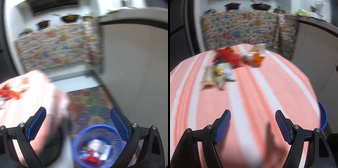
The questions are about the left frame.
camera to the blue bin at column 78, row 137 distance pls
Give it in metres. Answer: 0.33 m.
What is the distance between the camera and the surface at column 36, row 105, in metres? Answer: 0.24 m.
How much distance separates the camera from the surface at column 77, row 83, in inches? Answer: 44 in.
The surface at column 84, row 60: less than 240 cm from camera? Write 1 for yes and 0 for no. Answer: 1
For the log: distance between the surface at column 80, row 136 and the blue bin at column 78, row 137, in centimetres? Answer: 2 cm.
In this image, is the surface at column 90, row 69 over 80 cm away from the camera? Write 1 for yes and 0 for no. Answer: 1
